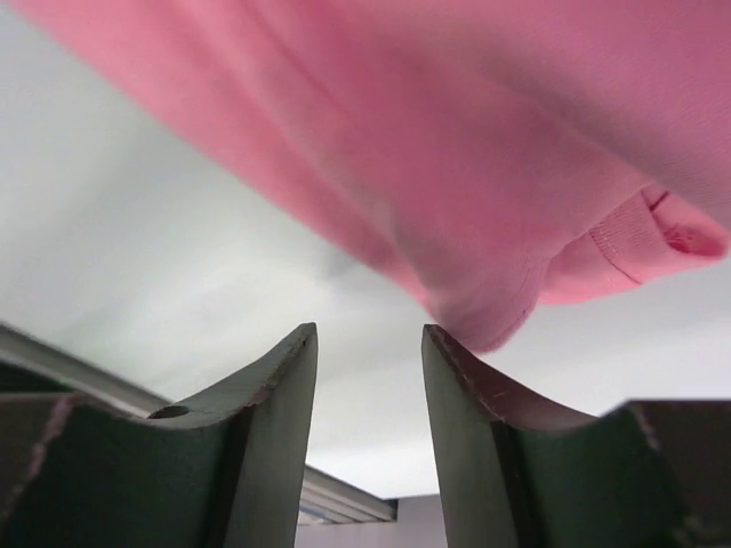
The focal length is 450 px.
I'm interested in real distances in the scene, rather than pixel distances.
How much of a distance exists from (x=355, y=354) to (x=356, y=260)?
0.060 meters

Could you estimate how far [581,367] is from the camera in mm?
182

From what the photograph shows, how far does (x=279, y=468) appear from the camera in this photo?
9.5cm

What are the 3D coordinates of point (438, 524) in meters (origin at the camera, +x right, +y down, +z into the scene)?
(0.061, 0.223, 0.400)

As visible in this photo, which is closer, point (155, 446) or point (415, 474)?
point (155, 446)

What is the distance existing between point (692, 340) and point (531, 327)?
5.7 cm

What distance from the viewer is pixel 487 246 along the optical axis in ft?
0.403

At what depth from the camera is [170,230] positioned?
0.152 meters

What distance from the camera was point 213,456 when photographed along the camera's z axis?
6.1cm

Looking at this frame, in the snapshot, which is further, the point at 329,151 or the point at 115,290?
the point at 115,290

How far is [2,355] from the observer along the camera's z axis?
22.2 cm

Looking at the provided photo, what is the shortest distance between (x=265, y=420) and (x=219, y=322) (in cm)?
11.8

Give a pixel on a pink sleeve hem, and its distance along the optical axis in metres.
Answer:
(504, 298), 0.131 metres

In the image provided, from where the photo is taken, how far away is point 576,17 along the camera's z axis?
0.263ft

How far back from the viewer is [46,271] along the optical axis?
0.177 metres

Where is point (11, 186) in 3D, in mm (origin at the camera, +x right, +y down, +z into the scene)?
(-118, -30, 145)

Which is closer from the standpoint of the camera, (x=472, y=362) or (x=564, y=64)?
(x=564, y=64)

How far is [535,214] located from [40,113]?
0.138m
